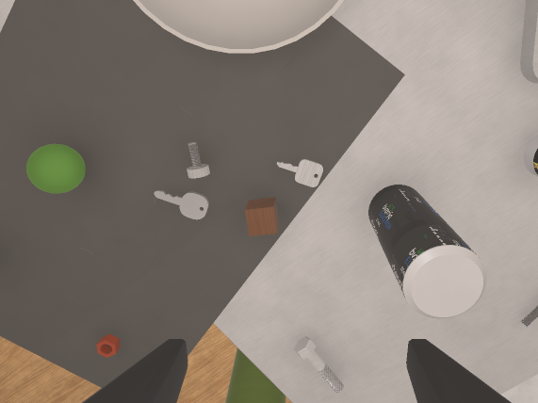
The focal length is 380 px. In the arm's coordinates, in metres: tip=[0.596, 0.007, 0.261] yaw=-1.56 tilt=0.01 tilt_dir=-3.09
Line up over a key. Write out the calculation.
Key: at (305, 171)
Spot straight below the gripper: (298, 162)
Gap right in the image ≈ 0.007 m
Gap up in the image ≈ -0.008 m
Image right, in the arm's axes = (cos(yaw), sin(yaw)) = (cos(-1.56), sin(-1.56)) = (0.011, -1.000)
Image up, in the arm's axes = (-sin(yaw), cos(yaw)) = (1.000, 0.011)
Move = gap right * image right + gap up * image up = 0.007 * (0.011, -1.000) + (-0.008) * (1.000, 0.011) = (-0.008, -0.007) m
Goal = tip + move = (0.596, 0.007) + (-0.008, -0.007) = (0.588, 0.000) m
Distance to move = sqrt((-0.008)^2 + (-0.007)^2) = 0.011 m
Already lined up (within 0.02 m)? 0.011 < 0.02, so yes
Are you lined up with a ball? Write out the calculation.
Ball: at (56, 169)
Spot straight below the gripper: (298, 162)
Gap right in the image ≈ -0.197 m
Gap up in the image ≈ 0.003 m
Image right, in the arm's axes = (cos(yaw), sin(yaw)) = (cos(-1.56), sin(-1.56)) = (0.011, -1.000)
Image up, in the arm's axes = (-sin(yaw), cos(yaw)) = (1.000, 0.011)
Move = gap right * image right + gap up * image up = -0.197 * (0.011, -1.000) + 0.003 * (1.000, 0.011) = (0.001, 0.197) m
Goal = tip + move = (0.596, 0.007) + (0.001, 0.197) = (0.597, 0.204) m
Distance to move = sqrt(0.001^2 + 0.197^2) = 0.197 m
Lined up (within 0.02 m)? 0.197 >= 0.02, so no
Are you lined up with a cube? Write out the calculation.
Cube: at (262, 217)
Spot straight below the gripper: (298, 162)
Gap right in the image ≈ -0.031 m
Gap up in the image ≈ -0.044 m
Image right, in the arm's axes = (cos(yaw), sin(yaw)) = (cos(-1.56), sin(-1.56)) = (0.011, -1.000)
Image up, in the arm's axes = (-sin(yaw), cos(yaw)) = (1.000, 0.011)
Move = gap right * image right + gap up * image up = -0.031 * (0.011, -1.000) + (-0.044) * (1.000, 0.011) = (-0.044, 0.031) m
Goal = tip + move = (0.596, 0.007) + (-0.044, 0.031) = (0.552, 0.038) m
Distance to move = sqrt((-0.044)^2 + 0.031^2) = 0.054 m
Lined up (within 0.02 m)? 0.054 >= 0.02, so no
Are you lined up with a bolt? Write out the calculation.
Bolt: at (197, 164)
Spot straight below the gripper: (298, 162)
Gap right in the image ≈ -0.089 m
Gap up in the image ≈ 0.001 m
Image right, in the arm's axes = (cos(yaw), sin(yaw)) = (cos(-1.56), sin(-1.56)) = (0.011, -1.000)
Image up, in the arm's axes = (-sin(yaw), cos(yaw)) = (1.000, 0.011)
Move = gap right * image right + gap up * image up = -0.089 * (0.011, -1.000) + 0.001 * (1.000, 0.011) = (0.000, 0.089) m
Goal = tip + move = (0.596, 0.007) + (0.000, 0.089) = (0.596, 0.096) m
Distance to move = sqrt(0.000^2 + 0.089^2) = 0.089 m
Lined up (within 0.02 m)? 0.089 >= 0.02, so no
